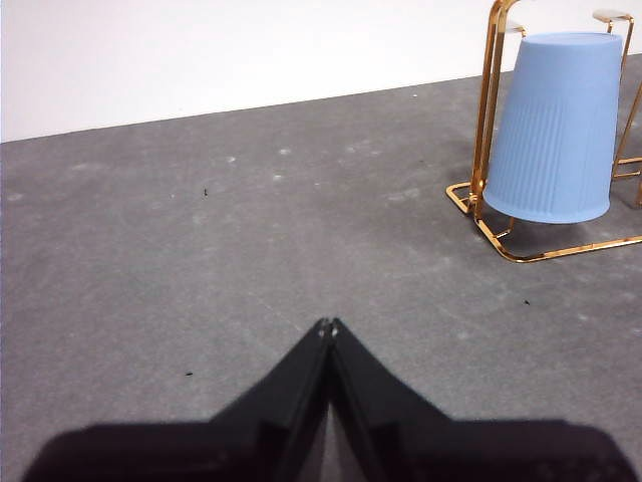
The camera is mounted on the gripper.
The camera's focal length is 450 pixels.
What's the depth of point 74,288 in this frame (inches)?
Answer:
13.8 inches
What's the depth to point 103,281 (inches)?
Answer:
14.0 inches
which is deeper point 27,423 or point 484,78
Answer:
point 484,78
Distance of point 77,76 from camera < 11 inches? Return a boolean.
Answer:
false
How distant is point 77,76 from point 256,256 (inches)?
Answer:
17.8 inches
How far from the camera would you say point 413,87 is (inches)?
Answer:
28.2 inches
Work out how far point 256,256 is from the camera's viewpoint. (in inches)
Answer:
14.6 inches
